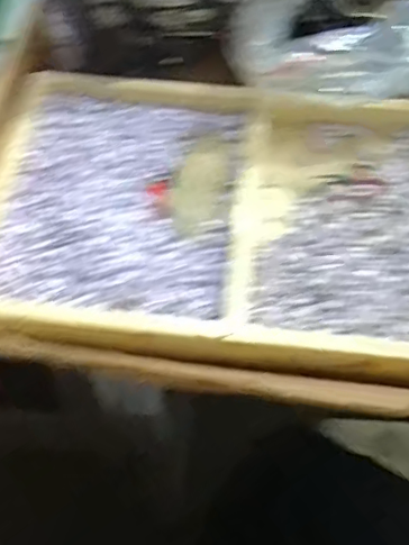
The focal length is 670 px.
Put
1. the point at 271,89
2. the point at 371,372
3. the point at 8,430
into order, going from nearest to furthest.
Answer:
the point at 371,372 → the point at 271,89 → the point at 8,430

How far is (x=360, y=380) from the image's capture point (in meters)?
0.36

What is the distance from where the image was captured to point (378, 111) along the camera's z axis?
17.92 inches

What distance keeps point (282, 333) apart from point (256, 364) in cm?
2.2

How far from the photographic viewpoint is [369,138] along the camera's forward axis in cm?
46.0

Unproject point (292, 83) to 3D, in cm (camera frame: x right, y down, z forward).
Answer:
(6.0, -12.9, 44.9)

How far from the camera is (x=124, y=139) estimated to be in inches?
17.53

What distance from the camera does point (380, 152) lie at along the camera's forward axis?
452 mm

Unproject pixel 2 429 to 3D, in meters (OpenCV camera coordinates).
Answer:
(-0.282, 0.219, 0.950)

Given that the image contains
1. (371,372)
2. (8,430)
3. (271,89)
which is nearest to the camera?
(371,372)

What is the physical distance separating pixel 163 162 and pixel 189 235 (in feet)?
0.22

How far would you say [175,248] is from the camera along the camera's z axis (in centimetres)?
41.0

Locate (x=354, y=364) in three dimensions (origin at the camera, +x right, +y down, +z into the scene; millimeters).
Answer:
(81, 49, 361)

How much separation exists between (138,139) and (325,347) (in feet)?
0.63

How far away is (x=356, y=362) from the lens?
36.1cm

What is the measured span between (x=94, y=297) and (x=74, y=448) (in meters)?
0.64

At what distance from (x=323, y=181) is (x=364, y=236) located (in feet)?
0.18

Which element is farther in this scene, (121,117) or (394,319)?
(121,117)

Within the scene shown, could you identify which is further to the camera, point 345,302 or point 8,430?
point 8,430

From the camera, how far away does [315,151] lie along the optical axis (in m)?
0.46

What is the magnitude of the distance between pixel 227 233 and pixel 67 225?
9.7 cm

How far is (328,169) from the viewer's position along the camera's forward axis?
451 mm
